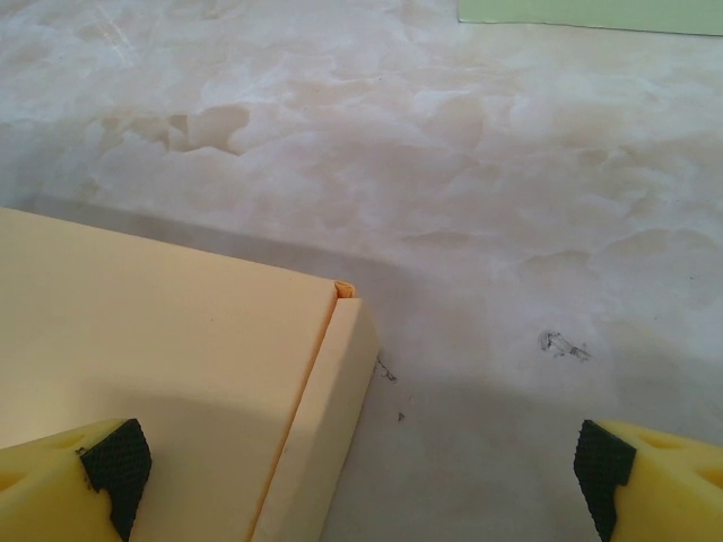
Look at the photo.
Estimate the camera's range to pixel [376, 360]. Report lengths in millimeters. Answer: Roughly 135 millimeters
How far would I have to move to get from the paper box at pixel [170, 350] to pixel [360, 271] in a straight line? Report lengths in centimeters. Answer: Roughly 6.7 centimeters
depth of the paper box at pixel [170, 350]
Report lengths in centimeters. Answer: Roughly 10.2 centimeters
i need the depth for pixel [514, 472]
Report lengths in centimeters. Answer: Roughly 11.6 centimeters
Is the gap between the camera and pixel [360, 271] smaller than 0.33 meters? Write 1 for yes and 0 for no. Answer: 1
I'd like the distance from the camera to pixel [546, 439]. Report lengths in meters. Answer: Roughly 0.118 meters
